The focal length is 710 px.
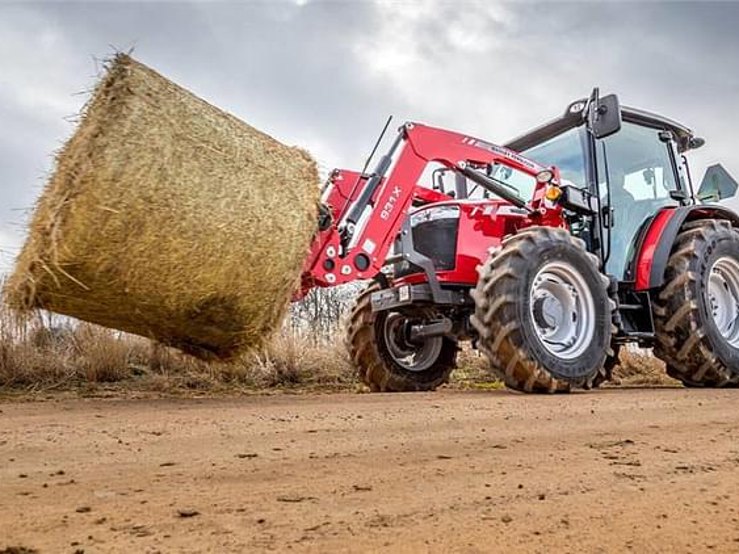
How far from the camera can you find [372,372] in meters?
5.39

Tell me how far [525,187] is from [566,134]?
0.71 metres

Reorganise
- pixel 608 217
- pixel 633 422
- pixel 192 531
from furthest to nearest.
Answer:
1. pixel 608 217
2. pixel 633 422
3. pixel 192 531

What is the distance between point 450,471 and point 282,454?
1.63 ft

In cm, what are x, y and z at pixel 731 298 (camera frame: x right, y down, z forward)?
(296, 18, 574)

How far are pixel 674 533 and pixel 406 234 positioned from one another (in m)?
3.66

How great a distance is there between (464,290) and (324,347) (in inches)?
101

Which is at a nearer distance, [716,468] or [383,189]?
[716,468]

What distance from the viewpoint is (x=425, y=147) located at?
469 centimetres

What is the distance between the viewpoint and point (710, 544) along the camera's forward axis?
4.41 feet

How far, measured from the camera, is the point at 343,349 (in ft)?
23.3

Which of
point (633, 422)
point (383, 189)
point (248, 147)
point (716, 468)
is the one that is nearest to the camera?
point (716, 468)

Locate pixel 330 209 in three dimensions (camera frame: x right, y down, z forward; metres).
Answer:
(-0.22, -0.39, 4.06)

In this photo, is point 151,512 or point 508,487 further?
point 508,487

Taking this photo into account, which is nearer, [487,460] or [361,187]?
[487,460]

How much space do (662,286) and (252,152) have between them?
3.29 m

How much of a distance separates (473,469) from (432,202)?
3.52m

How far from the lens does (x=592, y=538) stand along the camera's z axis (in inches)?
53.0

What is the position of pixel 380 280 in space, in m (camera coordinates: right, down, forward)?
(0.08, 0.02, 5.35)

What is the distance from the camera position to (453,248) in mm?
4991

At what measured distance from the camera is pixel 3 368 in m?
5.23

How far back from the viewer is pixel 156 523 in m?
1.36

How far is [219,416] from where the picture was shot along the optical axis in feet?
9.15
